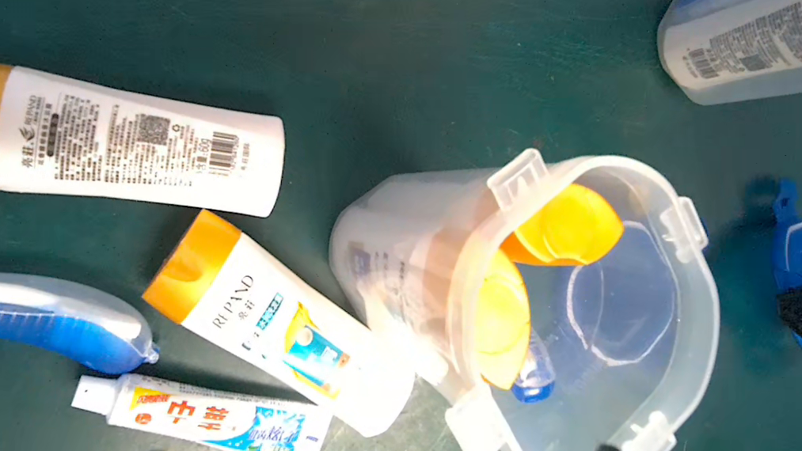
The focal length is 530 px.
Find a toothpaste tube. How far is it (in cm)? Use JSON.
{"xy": [276, 431], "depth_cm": 23.2}
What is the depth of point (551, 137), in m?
0.29
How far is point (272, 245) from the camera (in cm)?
24.0
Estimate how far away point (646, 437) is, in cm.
15.1
